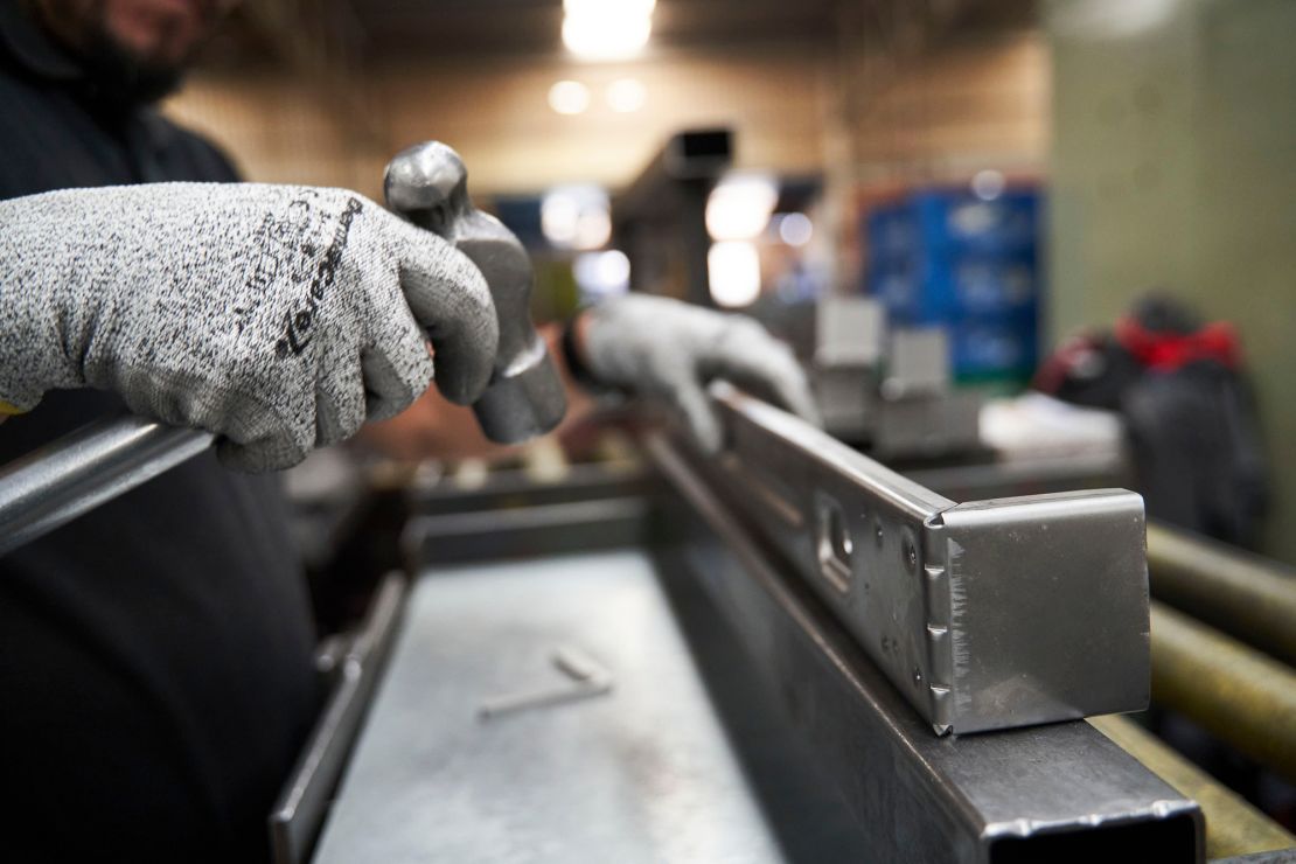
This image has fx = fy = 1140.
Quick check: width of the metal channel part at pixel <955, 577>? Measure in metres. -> 0.092 m
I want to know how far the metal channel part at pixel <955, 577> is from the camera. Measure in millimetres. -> 483 mm
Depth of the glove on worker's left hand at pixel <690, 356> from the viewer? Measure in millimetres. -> 909 mm
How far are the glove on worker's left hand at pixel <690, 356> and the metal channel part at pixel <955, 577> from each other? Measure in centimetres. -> 45.3 cm
